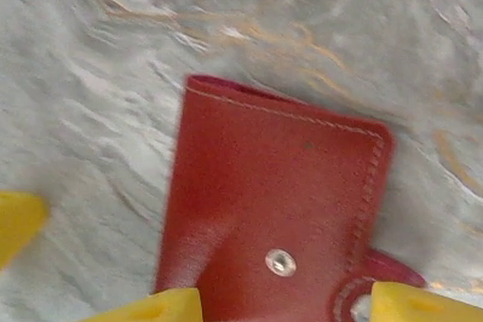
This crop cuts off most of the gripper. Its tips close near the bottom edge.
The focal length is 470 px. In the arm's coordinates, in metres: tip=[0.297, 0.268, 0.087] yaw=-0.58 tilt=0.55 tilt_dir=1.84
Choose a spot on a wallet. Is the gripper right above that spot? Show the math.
Wallet: pixel (277, 185)
Going straight down, the gripper lands at: (363, 228)
Error right in the image ≈ -0.027 m
Error up in the image ≈ 0.012 m
Image right, in the arm's axes = (cos(yaw), sin(yaw)) = (cos(-0.58), sin(-0.58)) = (0.836, -0.548)
Image up, in the arm's axes = (-sin(yaw), cos(yaw)) = (0.548, 0.836)
Move = error right × image right + error up × image up = -0.027 × (0.836, -0.548) + 0.012 × (0.548, 0.836) = (-0.016, 0.025) m
Goal = tip + move = (0.297, 0.268) + (-0.016, 0.025) = (0.281, 0.293) m
Length of the move = √((-0.016)² + 0.025²) = 0.030 m
Lined up (within 0.02 m)? 0.030 ≥ 0.02, so no
